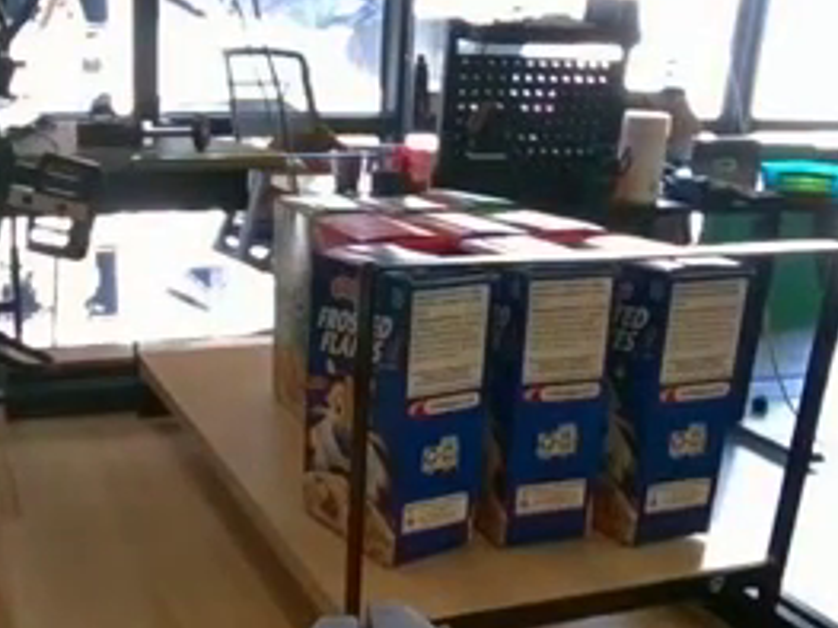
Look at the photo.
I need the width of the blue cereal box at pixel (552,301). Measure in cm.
About 5 centimeters.
